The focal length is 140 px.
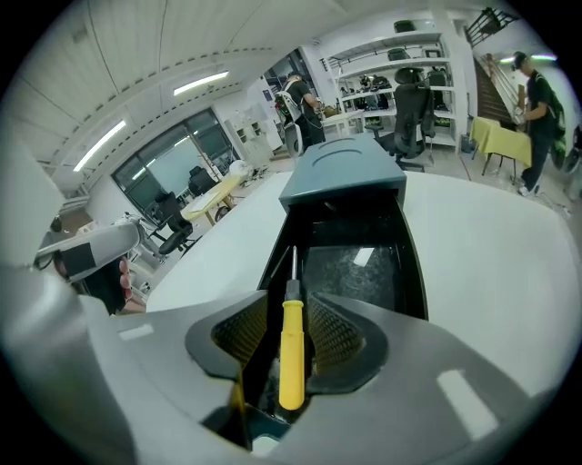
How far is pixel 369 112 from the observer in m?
1.849

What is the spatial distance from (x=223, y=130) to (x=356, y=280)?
5.306m

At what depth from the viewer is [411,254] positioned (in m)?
0.086

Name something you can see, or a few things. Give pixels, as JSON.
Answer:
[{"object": "screwdriver", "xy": [292, 355]}]

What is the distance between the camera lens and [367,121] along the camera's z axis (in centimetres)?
231.8

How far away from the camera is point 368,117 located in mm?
2244

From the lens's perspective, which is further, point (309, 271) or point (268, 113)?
point (268, 113)

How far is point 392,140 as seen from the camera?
41.56 inches

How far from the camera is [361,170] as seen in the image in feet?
0.486

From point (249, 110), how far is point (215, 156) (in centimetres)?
182.0

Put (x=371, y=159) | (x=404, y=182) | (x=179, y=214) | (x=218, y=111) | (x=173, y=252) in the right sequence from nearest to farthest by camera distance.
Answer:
(x=404, y=182)
(x=371, y=159)
(x=179, y=214)
(x=173, y=252)
(x=218, y=111)

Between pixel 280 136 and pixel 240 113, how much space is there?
1.629 meters

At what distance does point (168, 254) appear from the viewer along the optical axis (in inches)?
99.55

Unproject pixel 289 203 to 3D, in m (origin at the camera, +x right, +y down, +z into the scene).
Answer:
(-0.001, -0.031, 0.176)

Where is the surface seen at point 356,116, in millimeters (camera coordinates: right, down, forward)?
(1020, -1704, 1644)

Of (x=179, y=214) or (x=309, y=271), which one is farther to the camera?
(x=179, y=214)

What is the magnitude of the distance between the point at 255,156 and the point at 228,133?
118.3 centimetres

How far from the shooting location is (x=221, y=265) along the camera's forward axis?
0.246 metres
